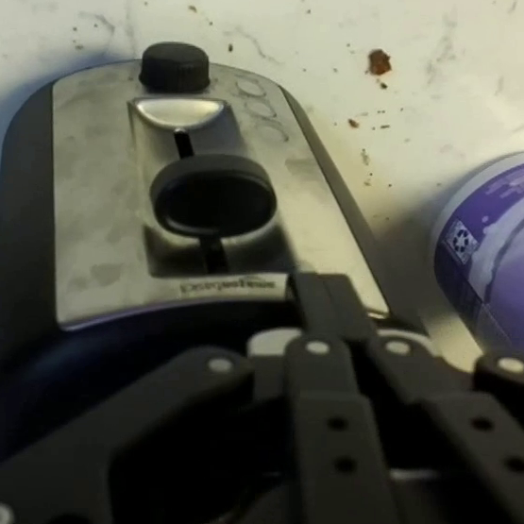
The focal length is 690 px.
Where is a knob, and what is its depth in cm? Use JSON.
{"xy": [175, 68], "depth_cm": 27.6}
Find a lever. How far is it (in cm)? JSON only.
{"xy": [213, 198], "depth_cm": 20.6}
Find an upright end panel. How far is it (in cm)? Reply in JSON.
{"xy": [99, 202], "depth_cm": 22.6}
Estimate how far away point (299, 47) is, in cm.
32.7
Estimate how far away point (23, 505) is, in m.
0.089
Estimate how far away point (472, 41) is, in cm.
33.8
